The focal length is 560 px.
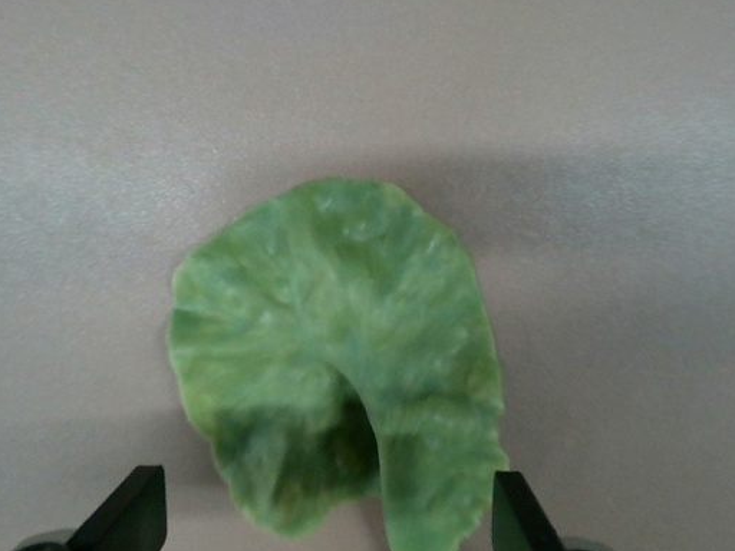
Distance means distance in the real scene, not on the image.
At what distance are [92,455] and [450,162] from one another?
15.3 cm

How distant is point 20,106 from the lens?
0.169 meters

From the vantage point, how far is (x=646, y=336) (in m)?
0.192

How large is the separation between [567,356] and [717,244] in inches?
2.50

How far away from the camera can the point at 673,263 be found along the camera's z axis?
0.621ft

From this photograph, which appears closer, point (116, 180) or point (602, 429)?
point (116, 180)

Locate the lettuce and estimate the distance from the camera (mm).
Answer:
(333,383), 184 mm

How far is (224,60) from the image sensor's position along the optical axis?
0.561 ft

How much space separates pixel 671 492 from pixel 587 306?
0.078 metres

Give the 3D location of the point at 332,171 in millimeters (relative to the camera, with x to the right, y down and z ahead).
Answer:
(-11, -33, 178)

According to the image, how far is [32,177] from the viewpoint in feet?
0.562

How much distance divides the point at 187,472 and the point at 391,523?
71 mm

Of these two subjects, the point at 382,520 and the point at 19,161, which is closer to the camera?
the point at 19,161

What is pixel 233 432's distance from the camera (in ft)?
0.600

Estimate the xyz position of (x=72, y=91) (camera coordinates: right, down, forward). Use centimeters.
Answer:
(-9.0, -5.6, 16.9)

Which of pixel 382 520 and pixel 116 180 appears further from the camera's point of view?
pixel 382 520

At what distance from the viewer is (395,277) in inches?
7.07

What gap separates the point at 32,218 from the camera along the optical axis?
17.3 centimetres
